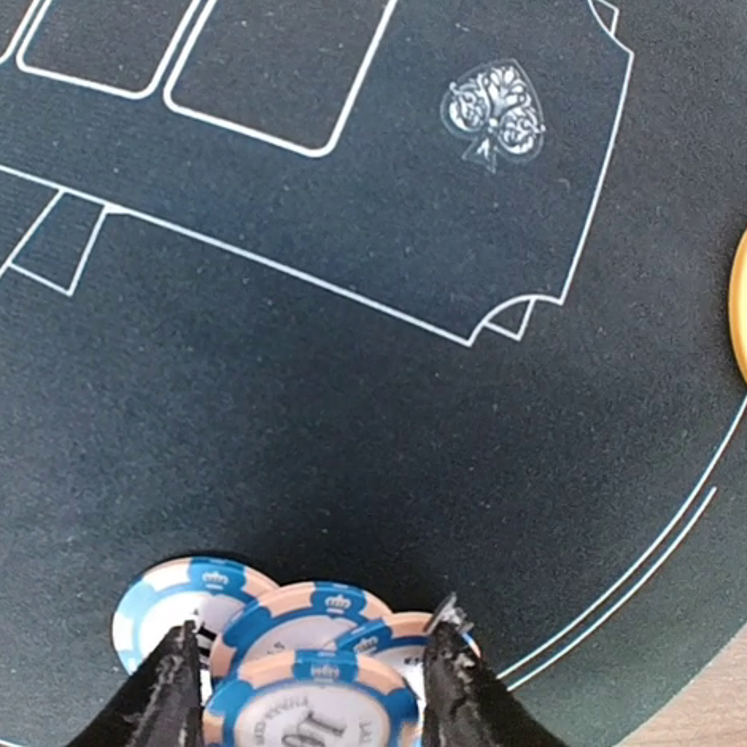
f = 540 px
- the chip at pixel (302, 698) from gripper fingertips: 2.1 cm
